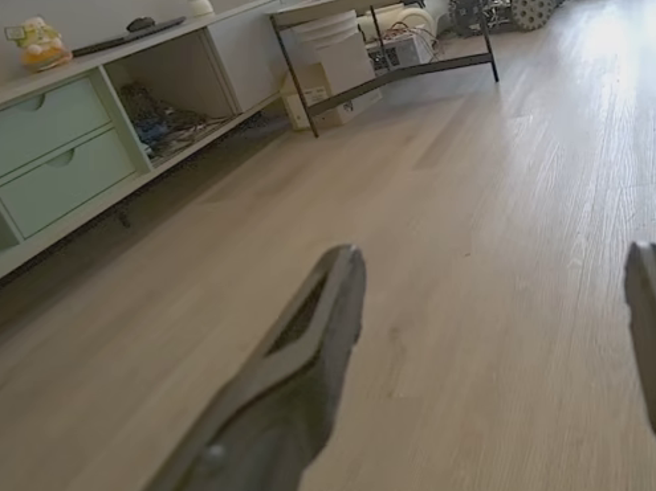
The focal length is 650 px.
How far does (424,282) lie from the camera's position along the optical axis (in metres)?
1.241

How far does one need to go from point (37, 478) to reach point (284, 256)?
2.033 ft

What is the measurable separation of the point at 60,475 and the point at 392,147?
1242mm

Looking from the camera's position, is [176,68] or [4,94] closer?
[4,94]

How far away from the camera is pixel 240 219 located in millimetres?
1935

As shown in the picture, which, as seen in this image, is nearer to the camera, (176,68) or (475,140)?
(475,140)

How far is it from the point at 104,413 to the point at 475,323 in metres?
0.657

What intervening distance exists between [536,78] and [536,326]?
56.48 inches

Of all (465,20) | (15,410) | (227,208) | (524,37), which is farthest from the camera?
(465,20)

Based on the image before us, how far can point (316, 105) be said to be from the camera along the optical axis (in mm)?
2408

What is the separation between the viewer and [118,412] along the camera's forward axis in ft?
4.148

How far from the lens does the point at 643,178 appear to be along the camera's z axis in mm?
1262

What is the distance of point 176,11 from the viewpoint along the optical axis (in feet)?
8.854

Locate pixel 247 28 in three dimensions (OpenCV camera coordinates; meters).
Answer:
(-0.286, -0.771, 2.401)

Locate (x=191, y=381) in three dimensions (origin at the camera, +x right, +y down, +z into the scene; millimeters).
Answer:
(-221, 228, 1255)

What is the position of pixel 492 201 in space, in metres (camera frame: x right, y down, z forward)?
(0.358, -0.091, 1.426)

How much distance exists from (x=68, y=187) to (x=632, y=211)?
4.679 feet

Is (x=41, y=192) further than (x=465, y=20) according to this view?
No

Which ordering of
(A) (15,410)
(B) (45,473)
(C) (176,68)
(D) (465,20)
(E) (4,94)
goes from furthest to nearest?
(D) (465,20) > (C) (176,68) > (E) (4,94) > (A) (15,410) > (B) (45,473)

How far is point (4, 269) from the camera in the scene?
1.751 m

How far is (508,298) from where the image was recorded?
1084 millimetres

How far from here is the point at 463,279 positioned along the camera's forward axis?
119.7 cm

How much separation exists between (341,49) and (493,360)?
1763mm
